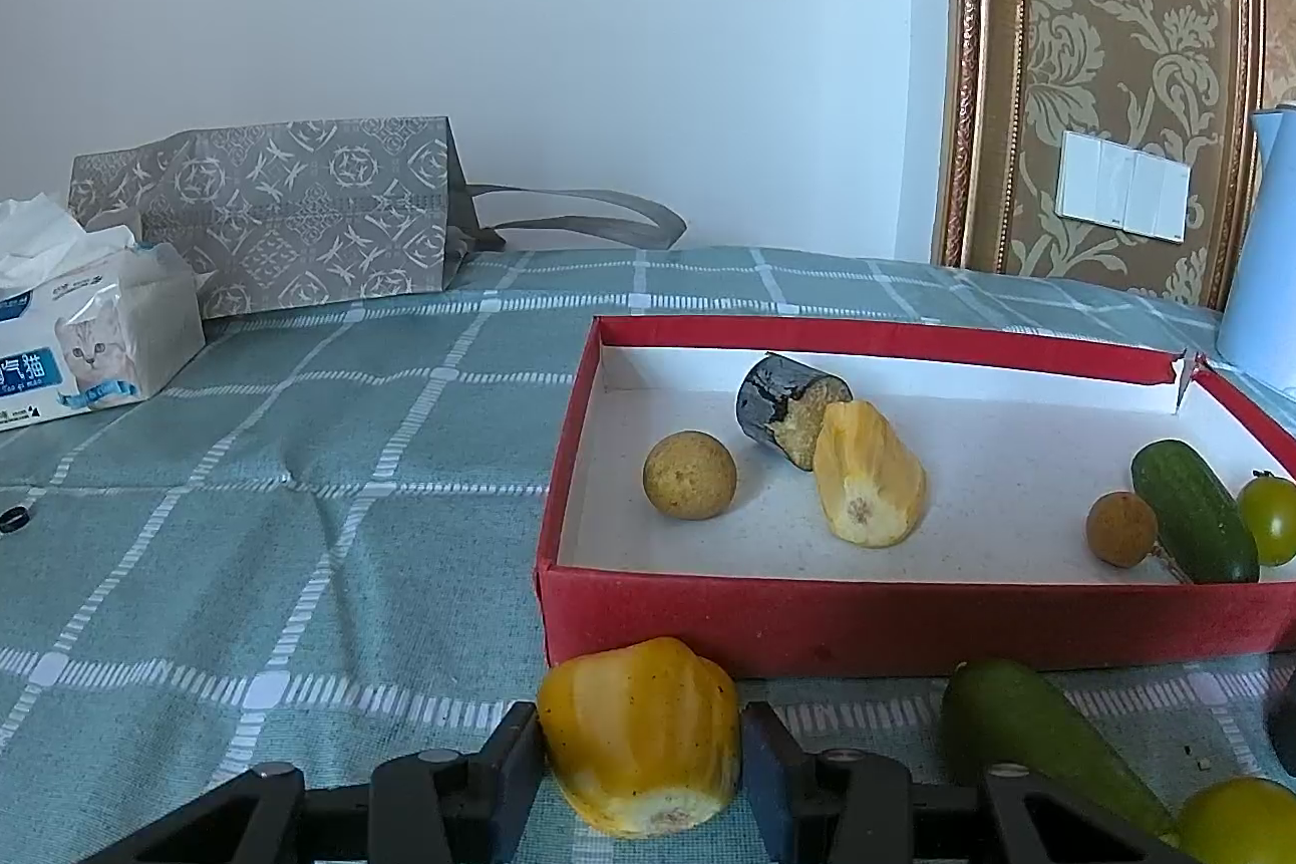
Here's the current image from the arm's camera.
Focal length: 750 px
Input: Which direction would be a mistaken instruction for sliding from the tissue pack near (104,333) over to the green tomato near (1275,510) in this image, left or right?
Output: Left
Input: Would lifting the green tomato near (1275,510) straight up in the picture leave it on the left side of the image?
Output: No
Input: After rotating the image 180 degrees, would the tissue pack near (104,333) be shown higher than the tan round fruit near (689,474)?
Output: No
